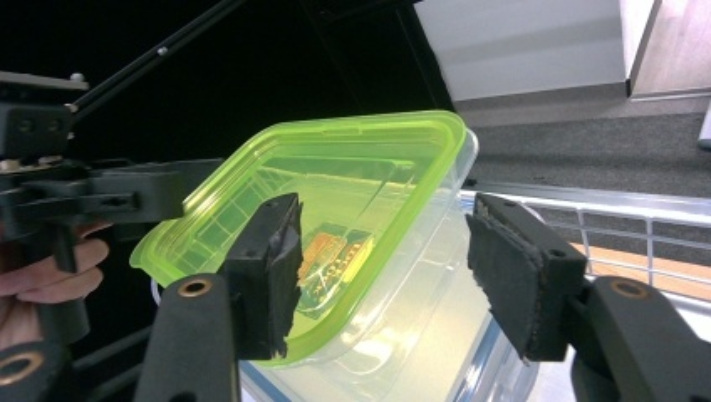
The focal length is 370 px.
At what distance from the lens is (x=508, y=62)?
5.366ft

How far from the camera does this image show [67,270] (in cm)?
20.0

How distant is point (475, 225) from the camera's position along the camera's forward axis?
10.6cm

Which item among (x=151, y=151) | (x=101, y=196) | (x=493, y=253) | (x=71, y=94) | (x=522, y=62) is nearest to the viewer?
(x=493, y=253)

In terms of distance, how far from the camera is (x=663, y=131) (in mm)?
1229

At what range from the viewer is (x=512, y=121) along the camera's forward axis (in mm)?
1655

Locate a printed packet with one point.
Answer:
(336, 255)

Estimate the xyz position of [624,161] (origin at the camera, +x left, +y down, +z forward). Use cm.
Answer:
(-91.4, -13.6, 121.8)

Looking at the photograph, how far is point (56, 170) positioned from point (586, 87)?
1868 mm

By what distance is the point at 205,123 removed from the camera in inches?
44.84

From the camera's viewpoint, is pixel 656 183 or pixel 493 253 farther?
pixel 656 183

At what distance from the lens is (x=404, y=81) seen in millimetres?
1268

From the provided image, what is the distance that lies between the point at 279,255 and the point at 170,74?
1.156 meters

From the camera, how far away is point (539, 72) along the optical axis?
5.269 feet

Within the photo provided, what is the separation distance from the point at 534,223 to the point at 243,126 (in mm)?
1230

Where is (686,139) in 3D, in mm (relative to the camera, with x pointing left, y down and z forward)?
(-1068, -200, 1159)

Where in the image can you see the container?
[420,320]

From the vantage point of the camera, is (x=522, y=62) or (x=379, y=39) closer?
(x=379, y=39)

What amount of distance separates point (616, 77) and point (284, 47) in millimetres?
1326

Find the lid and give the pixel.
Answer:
(321,220)
